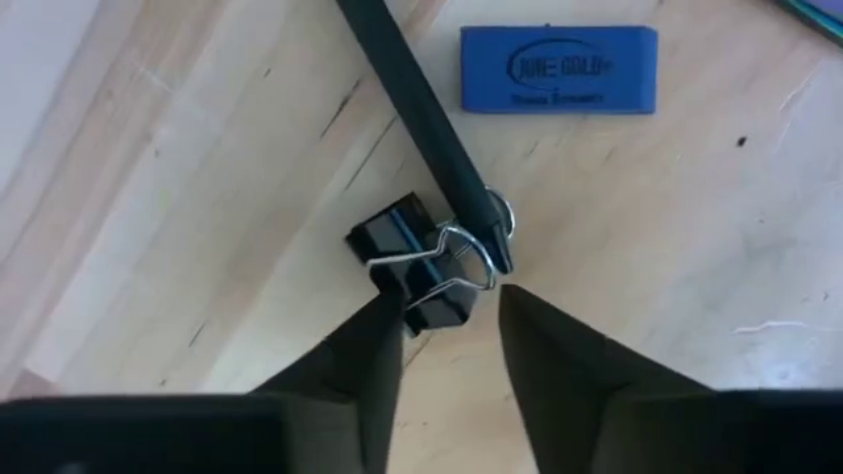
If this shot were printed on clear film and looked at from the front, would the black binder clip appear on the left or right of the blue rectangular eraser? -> left
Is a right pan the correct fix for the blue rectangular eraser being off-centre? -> yes
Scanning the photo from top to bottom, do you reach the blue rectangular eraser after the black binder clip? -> no
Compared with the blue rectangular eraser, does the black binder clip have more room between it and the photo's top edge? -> yes
